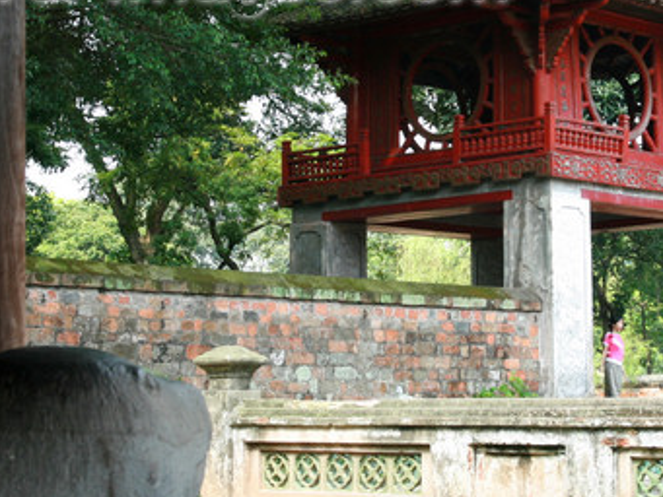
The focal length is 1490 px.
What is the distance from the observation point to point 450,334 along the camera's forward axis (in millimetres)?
17287

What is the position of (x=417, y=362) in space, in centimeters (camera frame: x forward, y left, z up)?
(1690, -97, -129)

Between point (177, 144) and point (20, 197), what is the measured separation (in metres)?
18.6

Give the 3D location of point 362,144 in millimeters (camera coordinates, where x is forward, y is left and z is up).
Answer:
(21649, -453, 1512)

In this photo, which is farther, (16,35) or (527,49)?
(527,49)

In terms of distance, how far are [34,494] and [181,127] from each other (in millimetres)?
15226

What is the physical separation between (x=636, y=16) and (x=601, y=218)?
10.9 feet

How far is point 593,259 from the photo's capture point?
30872mm

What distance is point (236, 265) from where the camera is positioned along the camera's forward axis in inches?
1183

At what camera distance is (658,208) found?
2080cm

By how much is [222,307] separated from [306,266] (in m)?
6.77

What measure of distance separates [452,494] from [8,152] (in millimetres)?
7062

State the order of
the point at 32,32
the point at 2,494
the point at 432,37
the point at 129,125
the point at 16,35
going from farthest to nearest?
the point at 432,37
the point at 129,125
the point at 32,32
the point at 16,35
the point at 2,494

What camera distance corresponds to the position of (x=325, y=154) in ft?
72.4

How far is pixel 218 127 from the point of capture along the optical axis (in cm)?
2238

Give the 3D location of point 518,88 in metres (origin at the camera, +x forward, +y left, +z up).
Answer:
(20.68, -2.61, 2.24)

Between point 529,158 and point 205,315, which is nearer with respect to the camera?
point 205,315

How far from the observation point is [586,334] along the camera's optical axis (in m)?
19.1

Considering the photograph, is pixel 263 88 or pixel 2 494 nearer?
pixel 2 494

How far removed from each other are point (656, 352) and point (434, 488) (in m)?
29.9

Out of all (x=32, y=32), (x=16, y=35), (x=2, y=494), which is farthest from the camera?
(x=32, y=32)

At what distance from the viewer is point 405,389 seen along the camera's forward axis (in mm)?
16724

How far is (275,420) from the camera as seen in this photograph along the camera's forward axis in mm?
10314
